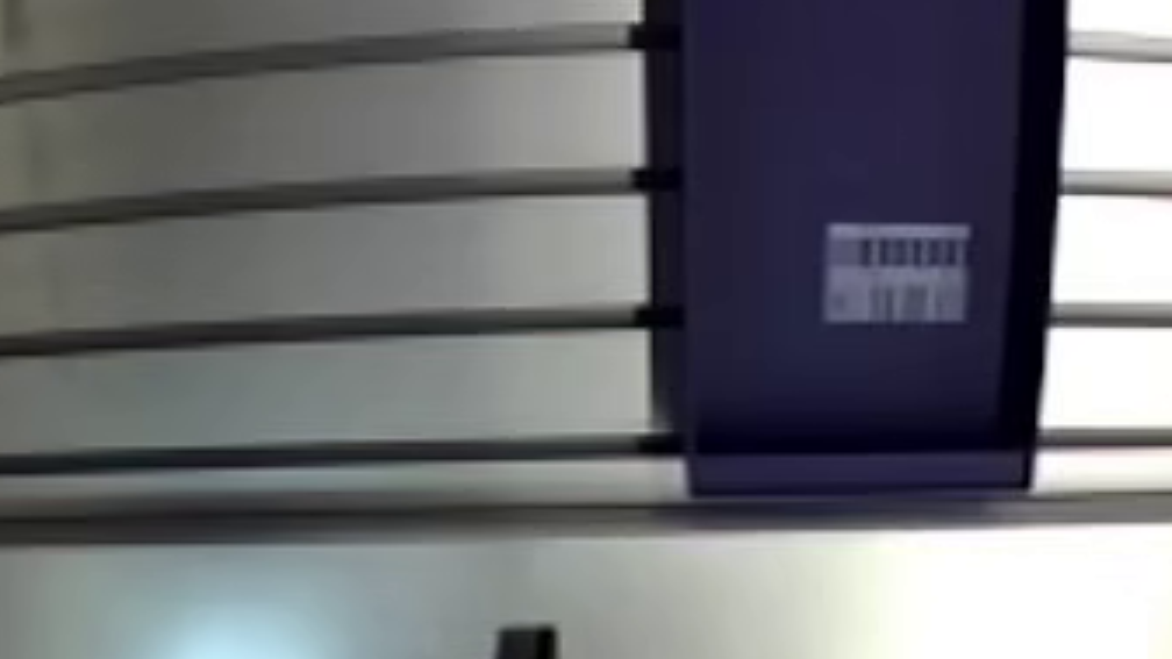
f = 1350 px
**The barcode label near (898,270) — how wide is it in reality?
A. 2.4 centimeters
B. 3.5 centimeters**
B

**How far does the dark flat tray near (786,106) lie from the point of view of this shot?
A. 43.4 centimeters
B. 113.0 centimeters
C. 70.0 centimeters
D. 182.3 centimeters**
A

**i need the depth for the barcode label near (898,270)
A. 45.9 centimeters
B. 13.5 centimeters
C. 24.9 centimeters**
A

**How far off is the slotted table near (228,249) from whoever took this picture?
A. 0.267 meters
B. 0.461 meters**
B

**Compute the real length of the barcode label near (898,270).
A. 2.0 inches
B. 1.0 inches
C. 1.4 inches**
A

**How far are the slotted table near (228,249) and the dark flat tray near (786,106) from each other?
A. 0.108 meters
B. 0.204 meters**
B

